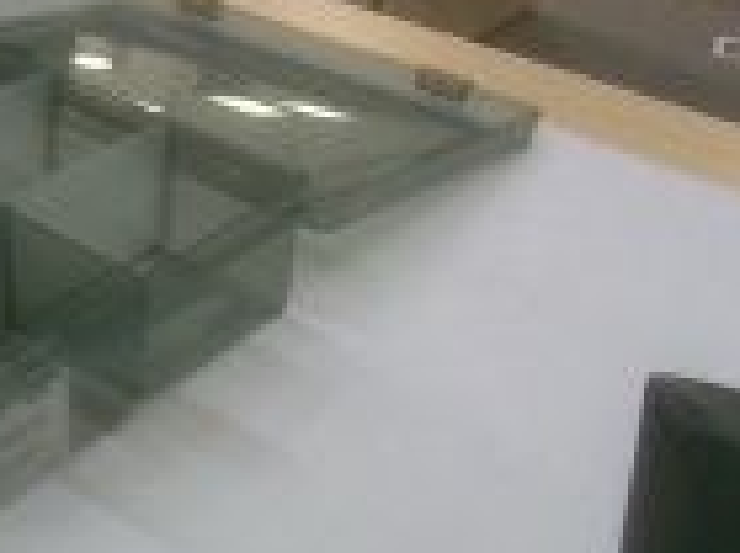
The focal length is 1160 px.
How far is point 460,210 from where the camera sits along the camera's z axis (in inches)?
15.10

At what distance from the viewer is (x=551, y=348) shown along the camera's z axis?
32.7 cm

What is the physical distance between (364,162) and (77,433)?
0.17 m

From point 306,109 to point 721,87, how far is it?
1.86 meters

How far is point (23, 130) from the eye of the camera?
0.34m

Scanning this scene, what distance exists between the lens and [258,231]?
0.29 meters

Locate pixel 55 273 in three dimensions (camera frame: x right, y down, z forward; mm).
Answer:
(-75, -1, 271)

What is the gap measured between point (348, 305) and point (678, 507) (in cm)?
23.8

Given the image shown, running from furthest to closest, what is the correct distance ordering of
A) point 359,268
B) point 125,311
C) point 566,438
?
point 359,268 > point 566,438 > point 125,311

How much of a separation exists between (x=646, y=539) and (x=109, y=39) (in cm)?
39.9

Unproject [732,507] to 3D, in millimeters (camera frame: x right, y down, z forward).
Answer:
(26, 17, 89)

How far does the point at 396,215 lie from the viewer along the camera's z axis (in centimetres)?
37.5

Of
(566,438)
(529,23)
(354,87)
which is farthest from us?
(529,23)

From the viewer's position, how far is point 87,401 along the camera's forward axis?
258 millimetres

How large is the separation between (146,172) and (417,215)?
95 millimetres

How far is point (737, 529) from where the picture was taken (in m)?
0.09

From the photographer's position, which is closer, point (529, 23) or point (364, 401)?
point (364, 401)

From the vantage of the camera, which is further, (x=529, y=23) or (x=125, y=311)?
(x=529, y=23)

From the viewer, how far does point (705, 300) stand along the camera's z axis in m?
0.36

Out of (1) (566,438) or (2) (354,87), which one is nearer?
(1) (566,438)

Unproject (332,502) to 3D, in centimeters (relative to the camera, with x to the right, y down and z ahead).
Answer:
(-0.9, 5.2, 26.5)

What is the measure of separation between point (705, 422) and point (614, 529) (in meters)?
0.19

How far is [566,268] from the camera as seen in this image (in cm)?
36.2
